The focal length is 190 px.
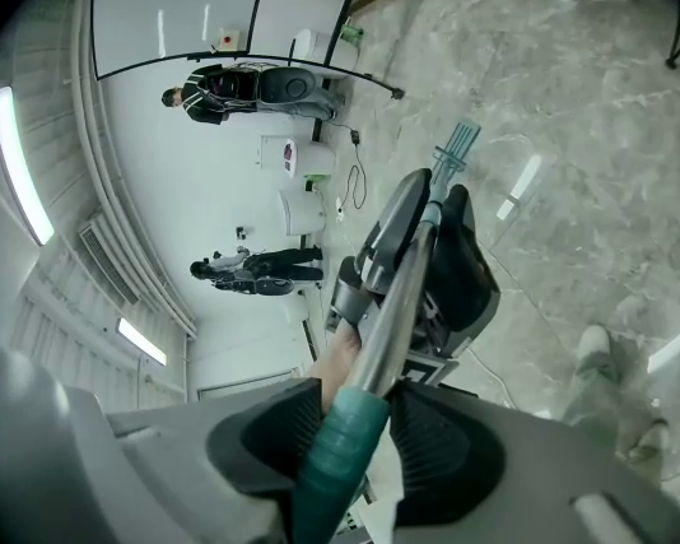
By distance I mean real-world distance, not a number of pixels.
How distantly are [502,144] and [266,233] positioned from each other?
9.522 ft

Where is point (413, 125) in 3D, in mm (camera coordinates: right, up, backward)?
(354, 750, -813)

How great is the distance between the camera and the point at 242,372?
127.90 inches

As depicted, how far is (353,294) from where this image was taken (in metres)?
0.161

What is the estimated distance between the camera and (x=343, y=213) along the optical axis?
1712 mm

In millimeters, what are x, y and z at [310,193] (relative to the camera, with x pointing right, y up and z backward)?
(-374, 973, -2300)

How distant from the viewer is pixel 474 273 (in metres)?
0.117

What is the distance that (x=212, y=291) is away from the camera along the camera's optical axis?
3212 millimetres

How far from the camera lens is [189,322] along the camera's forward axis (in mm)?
3205

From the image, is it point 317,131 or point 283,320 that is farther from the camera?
point 283,320

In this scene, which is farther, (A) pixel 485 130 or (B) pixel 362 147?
(B) pixel 362 147

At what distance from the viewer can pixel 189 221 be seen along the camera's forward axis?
7.467 feet

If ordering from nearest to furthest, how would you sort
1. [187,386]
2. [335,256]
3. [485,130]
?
[485,130] → [335,256] → [187,386]

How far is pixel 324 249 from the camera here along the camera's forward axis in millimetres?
2347

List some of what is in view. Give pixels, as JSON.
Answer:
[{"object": "teal end grip", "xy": [335, 438]}]

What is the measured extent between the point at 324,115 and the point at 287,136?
0.439 metres

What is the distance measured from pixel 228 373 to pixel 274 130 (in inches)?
157.57

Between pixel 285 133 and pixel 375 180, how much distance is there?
1550 millimetres
